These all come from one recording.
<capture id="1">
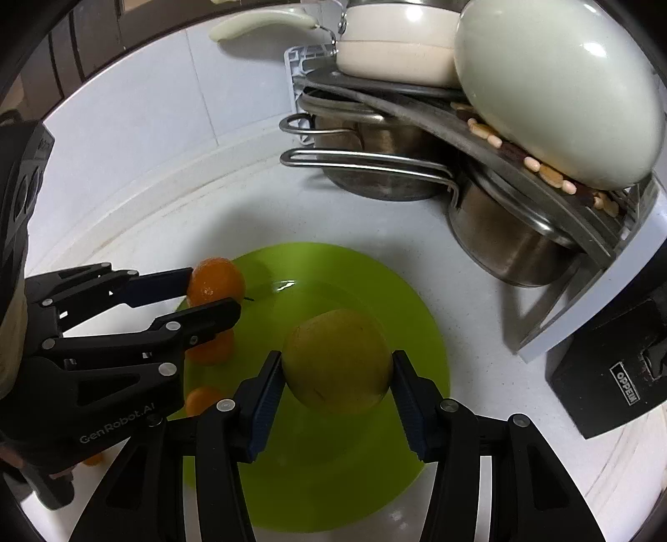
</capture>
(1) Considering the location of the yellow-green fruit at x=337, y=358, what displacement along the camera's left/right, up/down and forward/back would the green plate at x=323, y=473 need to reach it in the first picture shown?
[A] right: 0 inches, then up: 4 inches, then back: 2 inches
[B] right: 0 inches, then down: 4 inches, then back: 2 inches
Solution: A
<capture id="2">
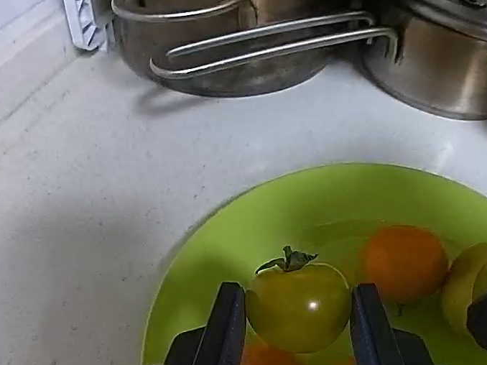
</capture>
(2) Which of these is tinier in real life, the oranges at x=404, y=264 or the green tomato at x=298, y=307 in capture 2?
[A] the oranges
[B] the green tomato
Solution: B
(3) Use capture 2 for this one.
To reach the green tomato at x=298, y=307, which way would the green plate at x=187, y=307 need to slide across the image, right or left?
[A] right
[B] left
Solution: A
